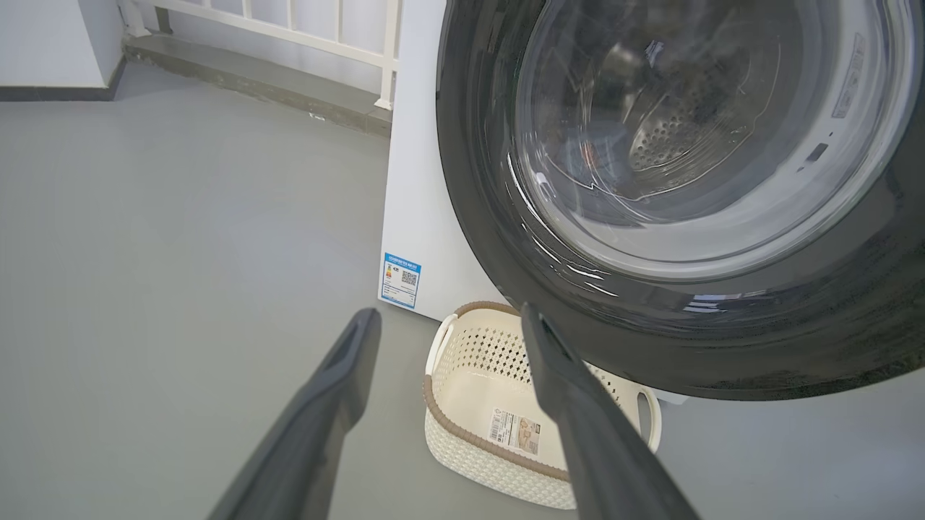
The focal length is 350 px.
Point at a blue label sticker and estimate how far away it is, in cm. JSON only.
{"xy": [399, 269], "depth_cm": 58.6}
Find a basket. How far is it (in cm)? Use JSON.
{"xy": [502, 452], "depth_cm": 35.4}
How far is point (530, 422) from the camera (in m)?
0.531
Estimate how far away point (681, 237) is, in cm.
43.5
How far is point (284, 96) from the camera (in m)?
1.121
